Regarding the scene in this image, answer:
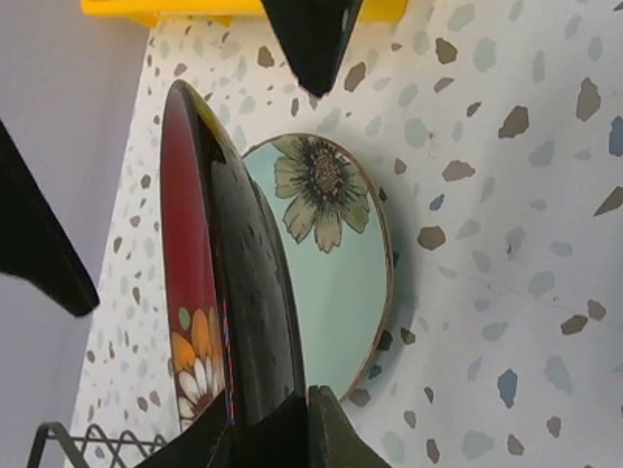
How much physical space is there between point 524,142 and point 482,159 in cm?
2.5

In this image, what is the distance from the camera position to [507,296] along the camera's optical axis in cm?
32.0

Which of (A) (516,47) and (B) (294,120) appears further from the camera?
(B) (294,120)

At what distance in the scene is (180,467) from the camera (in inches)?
3.45

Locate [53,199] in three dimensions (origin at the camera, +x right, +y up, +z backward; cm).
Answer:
(-26.8, 3.5, -63.4)

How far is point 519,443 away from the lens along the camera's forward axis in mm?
303

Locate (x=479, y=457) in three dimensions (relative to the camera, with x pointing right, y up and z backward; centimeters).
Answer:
(9.1, -12.1, -31.7)

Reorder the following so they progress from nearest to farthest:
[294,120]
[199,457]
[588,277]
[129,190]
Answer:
[199,457]
[588,277]
[294,120]
[129,190]

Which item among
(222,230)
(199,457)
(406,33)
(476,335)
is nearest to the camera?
(199,457)

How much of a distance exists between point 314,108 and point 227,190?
0.327m

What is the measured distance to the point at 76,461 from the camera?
405mm

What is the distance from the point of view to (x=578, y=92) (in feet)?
1.013

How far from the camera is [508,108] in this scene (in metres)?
0.335

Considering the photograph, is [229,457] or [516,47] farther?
[516,47]

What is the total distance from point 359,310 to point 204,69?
285 millimetres

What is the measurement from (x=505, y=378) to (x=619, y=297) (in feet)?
0.232

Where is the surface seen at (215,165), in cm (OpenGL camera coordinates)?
(-2.0, 1.4, -12.9)

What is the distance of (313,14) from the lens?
0.502ft

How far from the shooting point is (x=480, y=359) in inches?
12.81

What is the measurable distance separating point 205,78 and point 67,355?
0.354m

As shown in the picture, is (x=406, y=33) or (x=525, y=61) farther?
(x=406, y=33)

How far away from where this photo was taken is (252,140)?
490 millimetres

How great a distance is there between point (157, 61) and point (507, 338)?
450 millimetres
